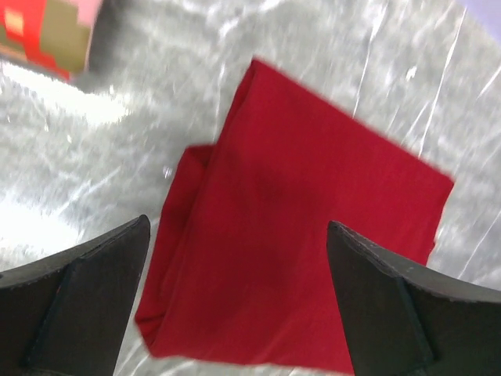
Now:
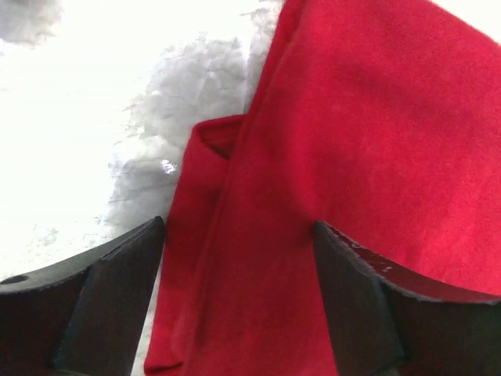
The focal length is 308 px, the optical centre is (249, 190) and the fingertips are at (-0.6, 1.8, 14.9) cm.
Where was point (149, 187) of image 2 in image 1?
[153, 185]
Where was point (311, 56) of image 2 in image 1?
[252, 113]
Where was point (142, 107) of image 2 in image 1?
[154, 136]
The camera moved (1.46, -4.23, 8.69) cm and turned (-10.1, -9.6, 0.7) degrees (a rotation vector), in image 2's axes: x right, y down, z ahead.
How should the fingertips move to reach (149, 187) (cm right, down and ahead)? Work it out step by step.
Match in image 1: (153, 185)
Lens distortion: small
With the camera's turn undone = (153, 185) rotated by (10.1, 9.6, -0.7) degrees = (206, 132)
Shift in x = 206 - 149 = 57 px
Pixels from centre = 206 - 249 = -43 px
Depth = (focal length * move right - pixels from centre * move ahead) / shift = (308 * 1.46 - (-43) * 8.69) / 57 = (449.68 - (-373.67)) / 57 = 823.35 / 57 = 14.4 cm
Right of the camera = (x - centre x) * depth / focal length = (149 - 249) * 14.4 / 308 = -4.7 cm
Down from the camera = (y - centre y) * depth / focal length = (187 - 190) * 14.4 / 308 = -0.1 cm
From the fingertips = (right, down, depth) - fingertips = (-4.7, -0.1, 14.4) - (-0.6, 1.8, 14.9) = (-4.1, -1.9, -0.5) cm
If I closed now, would that point be between the fingertips? maybe
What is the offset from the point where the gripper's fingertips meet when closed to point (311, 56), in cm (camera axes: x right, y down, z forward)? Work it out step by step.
Match in image 1: (252, 113)
Lens distortion: small
With the camera's turn undone = (252, 113) rotated by (10.1, 9.6, -0.7) degrees = (305, 50)
Shift in x = 305 - 311 = -6 px, too small to triangulate
Depth by eye: about 13.4 cm
Right of the camera = (x - centre x) * depth / focal length = (311 - 249) * 13.4 / 308 = 2.7 cm
Down from the camera = (y - centre y) * depth / focal length = (56 - 190) * 13.4 / 308 = -5.8 cm
From the fingertips = (right, down, depth) - fingertips = (2.7, -5.8, 13.4) - (-0.6, 1.8, 14.9) = (3.3, -7.6, -1.5) cm
If I closed now, would that point be between the fingertips? no
